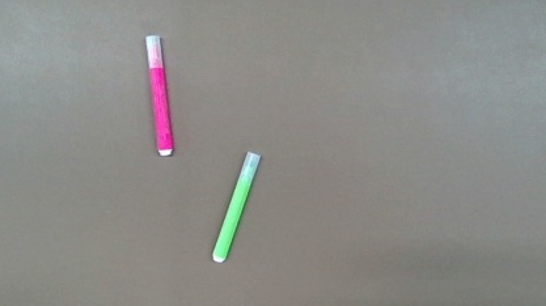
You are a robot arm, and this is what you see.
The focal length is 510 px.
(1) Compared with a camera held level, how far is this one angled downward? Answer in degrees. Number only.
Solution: 85
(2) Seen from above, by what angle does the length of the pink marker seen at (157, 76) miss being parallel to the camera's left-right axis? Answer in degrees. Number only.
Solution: 84
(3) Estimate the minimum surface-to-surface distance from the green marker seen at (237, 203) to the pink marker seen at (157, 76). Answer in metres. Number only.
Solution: 0.080
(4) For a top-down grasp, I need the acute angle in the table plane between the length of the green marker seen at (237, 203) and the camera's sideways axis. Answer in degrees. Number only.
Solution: 71
